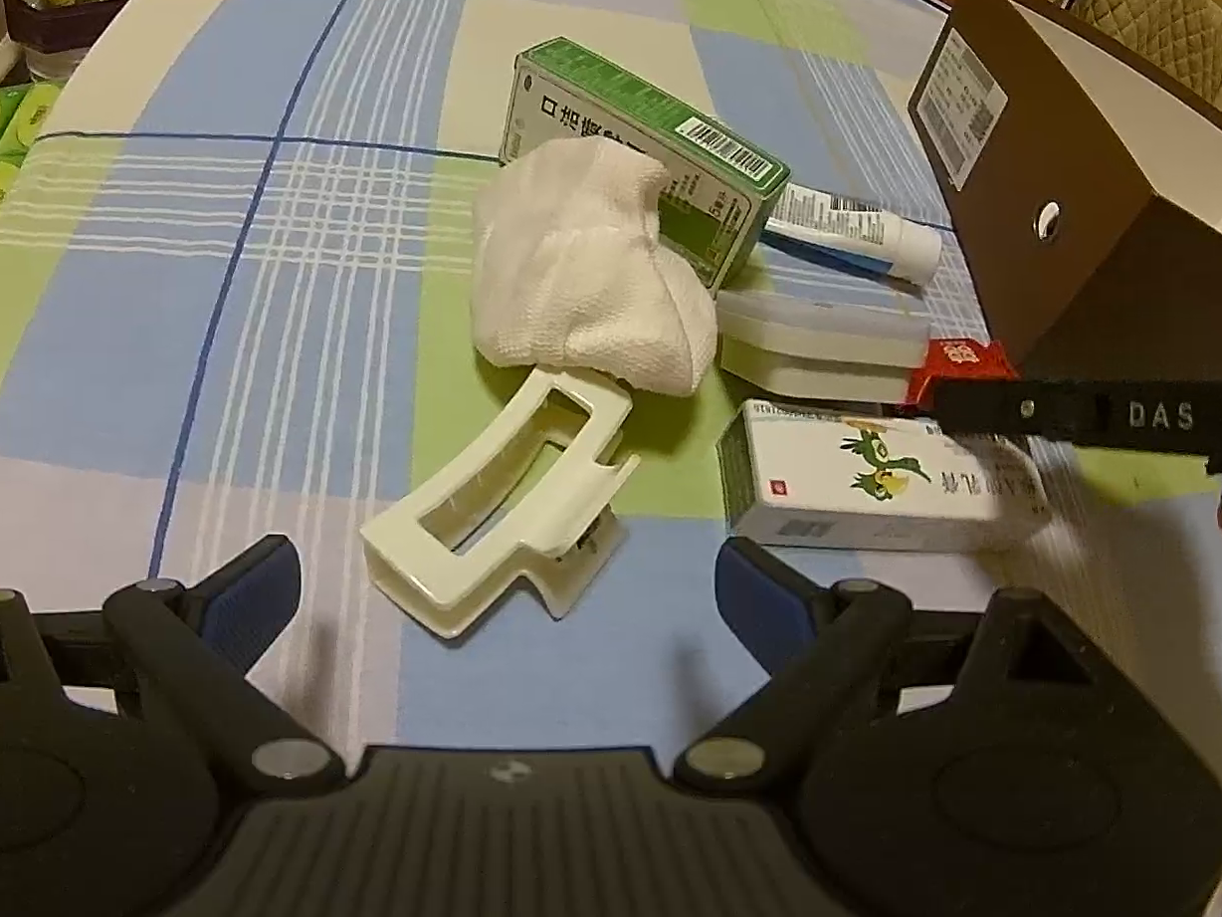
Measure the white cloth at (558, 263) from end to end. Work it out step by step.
Real span ≈ 7.0 cm
Edge pixels: (473, 262), (689, 267)
Apparent span = √((689 - 473)² + (267 - 262)²) = 216 px
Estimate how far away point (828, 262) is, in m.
0.321
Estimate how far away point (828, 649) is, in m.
0.079
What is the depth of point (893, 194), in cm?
36.7
